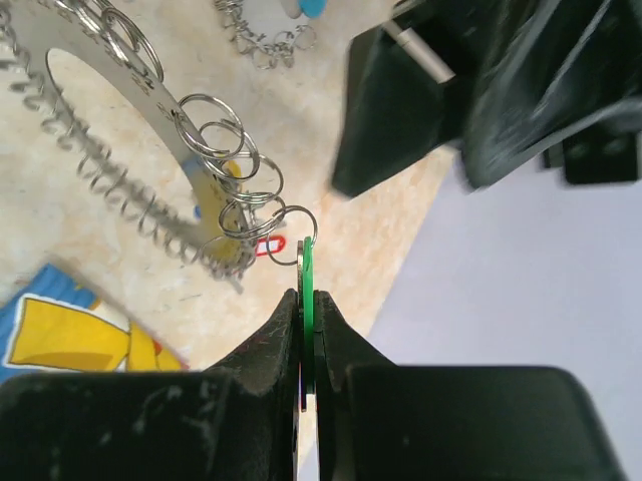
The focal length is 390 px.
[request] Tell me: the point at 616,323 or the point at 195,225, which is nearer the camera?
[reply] The point at 195,225 is nearer.
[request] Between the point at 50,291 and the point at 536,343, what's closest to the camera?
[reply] The point at 50,291 is closest.
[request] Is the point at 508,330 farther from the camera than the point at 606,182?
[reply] Yes
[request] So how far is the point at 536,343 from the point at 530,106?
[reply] 20.4 inches or so.
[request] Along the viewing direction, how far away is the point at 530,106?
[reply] 4.7 inches.
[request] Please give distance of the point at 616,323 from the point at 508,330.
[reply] The distance is about 5.1 inches.
